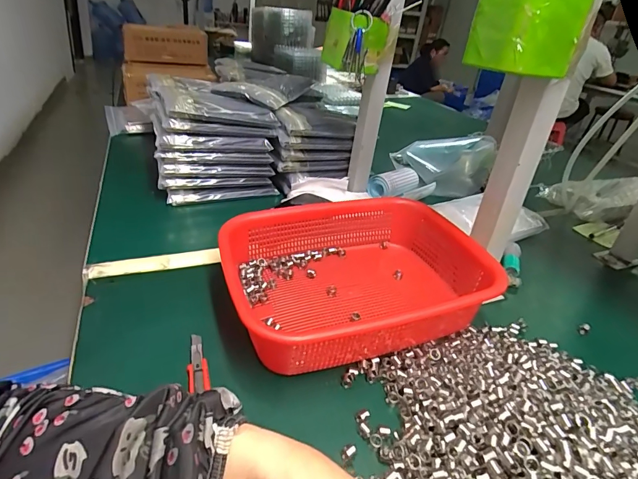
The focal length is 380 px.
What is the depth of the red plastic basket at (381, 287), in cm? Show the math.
Opposite edges: (232, 303), (497, 259)
Actual span ≈ 30.5 cm
Apparent span = √((497 − 232)² + (303 − 259)²) = 269 px
Distance from the camera = focal length × actual span ÷ apparent span = 380 × 30.5 ÷ 269 = 43.1 cm
